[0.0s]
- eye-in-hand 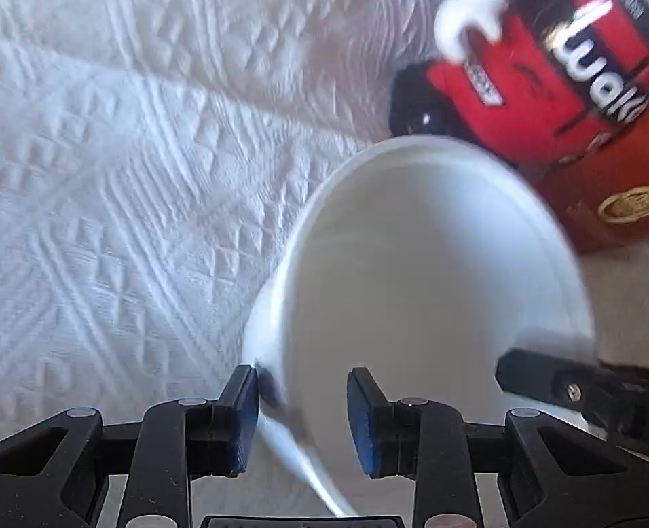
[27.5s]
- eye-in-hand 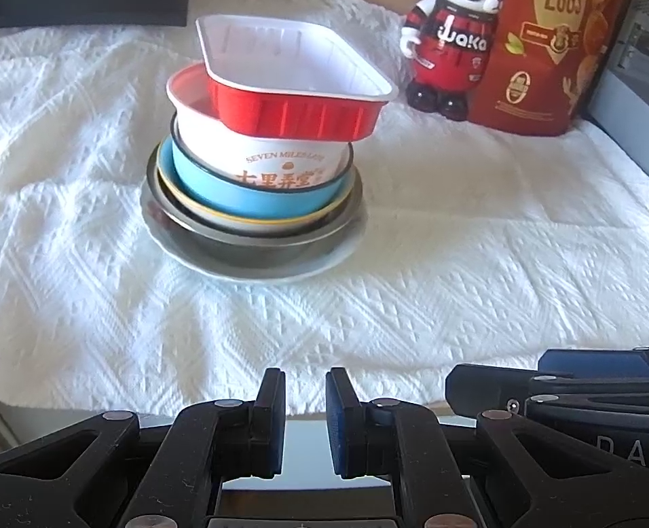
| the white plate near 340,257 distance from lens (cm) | 37.6 |
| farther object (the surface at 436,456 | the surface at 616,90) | surface at 616,90 |
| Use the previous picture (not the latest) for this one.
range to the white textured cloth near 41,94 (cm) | 17.0 |
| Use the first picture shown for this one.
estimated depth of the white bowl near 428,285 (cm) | 18.6 |
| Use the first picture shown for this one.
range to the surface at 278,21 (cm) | 21.5 |
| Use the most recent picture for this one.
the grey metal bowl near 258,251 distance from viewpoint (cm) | 35.1 |
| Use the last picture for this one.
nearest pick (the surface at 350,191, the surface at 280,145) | surface at 280,145 |
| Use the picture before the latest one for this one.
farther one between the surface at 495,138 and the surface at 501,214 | surface at 495,138 |
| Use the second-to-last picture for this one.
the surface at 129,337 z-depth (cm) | 17.6 |
